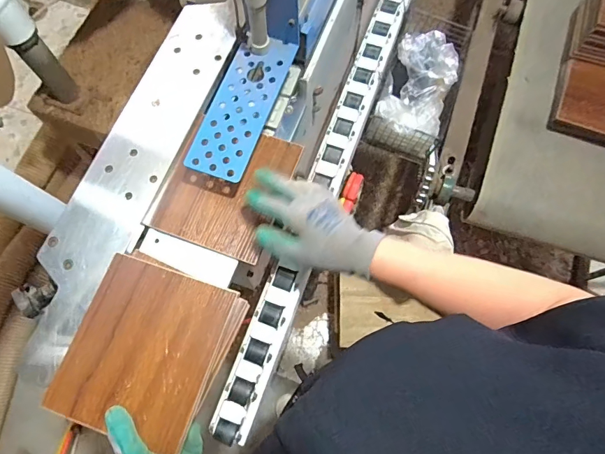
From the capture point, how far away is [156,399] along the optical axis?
426mm

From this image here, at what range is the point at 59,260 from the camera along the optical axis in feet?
1.65

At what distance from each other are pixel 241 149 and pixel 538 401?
415 mm

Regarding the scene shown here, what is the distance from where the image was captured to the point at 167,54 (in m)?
0.60

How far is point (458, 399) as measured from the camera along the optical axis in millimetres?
223

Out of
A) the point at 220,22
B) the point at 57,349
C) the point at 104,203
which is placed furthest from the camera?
the point at 220,22

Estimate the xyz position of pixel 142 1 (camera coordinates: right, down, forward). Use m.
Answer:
(-0.431, -0.604, 1.056)

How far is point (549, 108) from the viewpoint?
33.11 inches

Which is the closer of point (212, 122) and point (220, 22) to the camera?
point (212, 122)

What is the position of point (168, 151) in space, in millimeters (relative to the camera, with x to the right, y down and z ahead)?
(-190, -105, 552)

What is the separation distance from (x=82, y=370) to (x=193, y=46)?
1.560ft

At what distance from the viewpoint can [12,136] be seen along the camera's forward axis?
167.1 cm

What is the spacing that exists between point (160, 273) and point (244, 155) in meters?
0.18

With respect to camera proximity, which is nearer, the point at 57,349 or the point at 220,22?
the point at 57,349

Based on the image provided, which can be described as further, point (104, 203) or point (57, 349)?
point (104, 203)

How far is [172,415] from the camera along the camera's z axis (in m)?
0.42

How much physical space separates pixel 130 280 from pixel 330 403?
0.32 m

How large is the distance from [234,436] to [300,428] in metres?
0.25

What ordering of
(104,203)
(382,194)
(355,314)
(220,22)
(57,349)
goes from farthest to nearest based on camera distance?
(382,194) > (355,314) > (220,22) > (104,203) > (57,349)

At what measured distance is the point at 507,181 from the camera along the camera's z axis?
0.80m

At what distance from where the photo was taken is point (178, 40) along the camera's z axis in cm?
60.8

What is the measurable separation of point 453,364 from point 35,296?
0.57 metres

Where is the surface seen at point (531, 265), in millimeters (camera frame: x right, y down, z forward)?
(852, 146, 1492)
